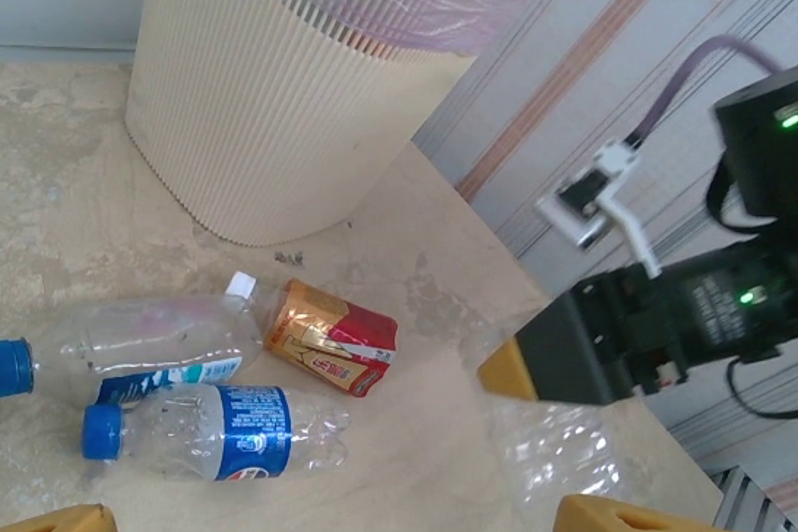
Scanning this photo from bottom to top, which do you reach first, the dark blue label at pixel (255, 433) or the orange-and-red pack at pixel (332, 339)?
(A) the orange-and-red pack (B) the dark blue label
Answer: (B) the dark blue label
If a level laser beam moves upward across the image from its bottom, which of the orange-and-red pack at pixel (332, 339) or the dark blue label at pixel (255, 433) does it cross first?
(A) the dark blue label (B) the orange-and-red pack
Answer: (A) the dark blue label
